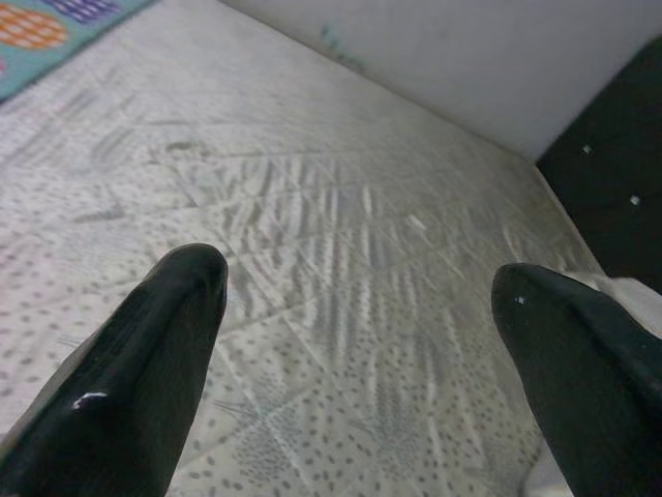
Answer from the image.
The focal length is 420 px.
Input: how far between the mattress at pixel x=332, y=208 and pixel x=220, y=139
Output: 214 mm
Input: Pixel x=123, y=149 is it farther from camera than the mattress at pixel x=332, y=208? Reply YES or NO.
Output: NO
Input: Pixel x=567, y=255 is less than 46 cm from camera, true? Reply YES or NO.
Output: NO
